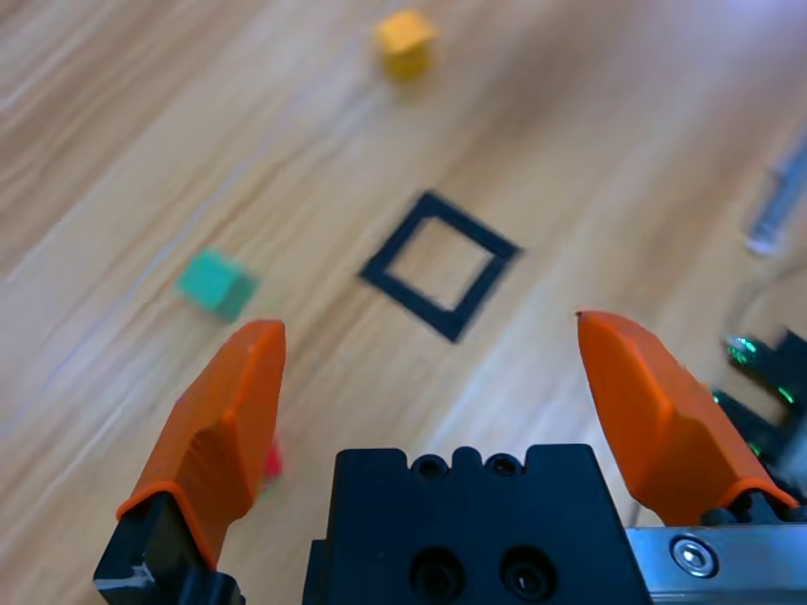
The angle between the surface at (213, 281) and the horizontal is 1 degree.
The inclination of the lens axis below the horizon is 73 degrees.
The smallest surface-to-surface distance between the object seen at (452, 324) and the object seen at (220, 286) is 8.4 centimeters.
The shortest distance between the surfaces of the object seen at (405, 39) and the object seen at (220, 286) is 22.7 centimeters.
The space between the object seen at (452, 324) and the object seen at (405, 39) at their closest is 11.5 centimeters.
